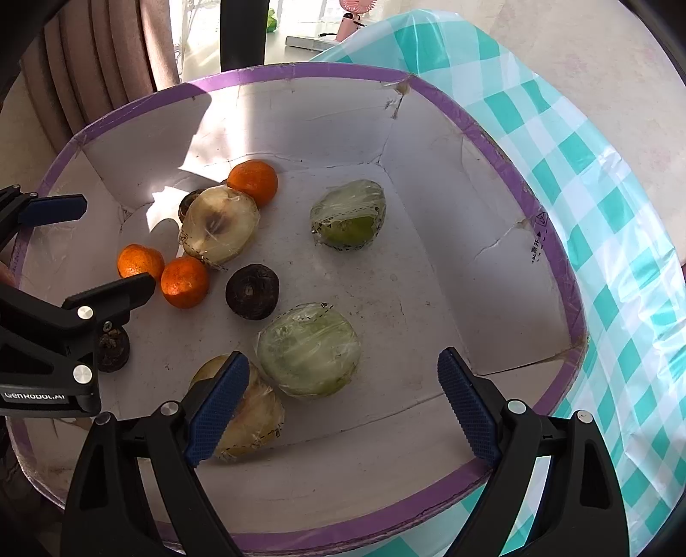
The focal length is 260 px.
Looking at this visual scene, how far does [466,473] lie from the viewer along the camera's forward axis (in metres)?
0.066

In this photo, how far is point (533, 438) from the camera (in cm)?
5.3

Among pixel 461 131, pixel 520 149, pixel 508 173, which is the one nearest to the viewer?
pixel 508 173

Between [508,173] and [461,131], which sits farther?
[461,131]

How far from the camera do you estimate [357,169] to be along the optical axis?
0.268 m

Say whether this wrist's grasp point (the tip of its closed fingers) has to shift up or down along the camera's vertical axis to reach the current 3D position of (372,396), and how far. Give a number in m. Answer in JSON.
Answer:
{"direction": "down", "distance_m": 0.045}

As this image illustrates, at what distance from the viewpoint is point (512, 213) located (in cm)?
14.7

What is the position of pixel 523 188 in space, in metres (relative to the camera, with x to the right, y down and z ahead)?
(0.115, -0.062, 0.135)

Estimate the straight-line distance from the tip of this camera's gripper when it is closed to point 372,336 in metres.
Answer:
0.074

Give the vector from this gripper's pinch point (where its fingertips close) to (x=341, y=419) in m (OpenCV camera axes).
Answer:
(-0.004, 0.060, 0.043)

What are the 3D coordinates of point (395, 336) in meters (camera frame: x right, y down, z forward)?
(0.040, 0.040, 0.203)

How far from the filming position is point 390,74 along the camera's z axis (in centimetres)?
17.2

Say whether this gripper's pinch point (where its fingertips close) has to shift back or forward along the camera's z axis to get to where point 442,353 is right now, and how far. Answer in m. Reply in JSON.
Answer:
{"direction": "back", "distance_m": 0.018}

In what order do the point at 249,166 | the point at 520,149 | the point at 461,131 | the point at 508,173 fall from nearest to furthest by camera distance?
1. the point at 508,173
2. the point at 461,131
3. the point at 249,166
4. the point at 520,149

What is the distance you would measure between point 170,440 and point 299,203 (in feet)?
0.731

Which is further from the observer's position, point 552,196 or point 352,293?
point 552,196

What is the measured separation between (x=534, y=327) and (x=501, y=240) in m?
0.065

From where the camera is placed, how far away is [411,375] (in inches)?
7.56

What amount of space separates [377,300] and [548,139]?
38.3 cm

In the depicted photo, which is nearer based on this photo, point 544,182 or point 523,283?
point 523,283

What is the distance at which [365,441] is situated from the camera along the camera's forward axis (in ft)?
0.458

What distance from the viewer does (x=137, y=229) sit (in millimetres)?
203

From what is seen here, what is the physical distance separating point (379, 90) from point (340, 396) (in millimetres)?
254

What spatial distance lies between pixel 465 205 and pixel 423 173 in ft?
0.183

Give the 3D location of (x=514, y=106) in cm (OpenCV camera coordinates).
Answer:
(24.4, -25.8, 25.6)

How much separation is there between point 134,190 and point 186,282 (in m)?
0.139

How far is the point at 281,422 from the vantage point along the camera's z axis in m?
0.139
